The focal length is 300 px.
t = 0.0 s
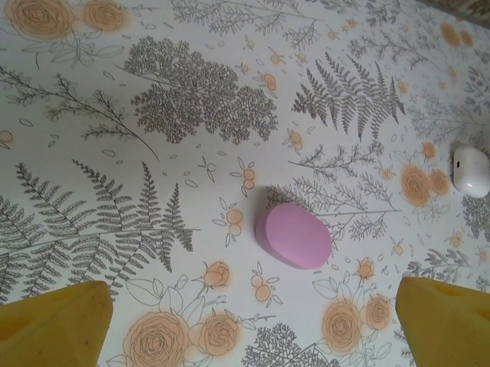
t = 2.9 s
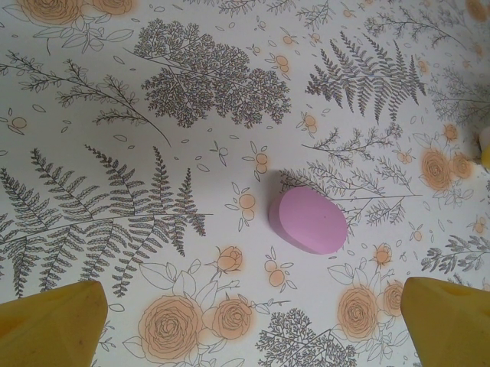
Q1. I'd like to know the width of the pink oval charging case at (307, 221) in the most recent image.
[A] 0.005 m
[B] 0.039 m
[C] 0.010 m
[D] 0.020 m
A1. [B] 0.039 m

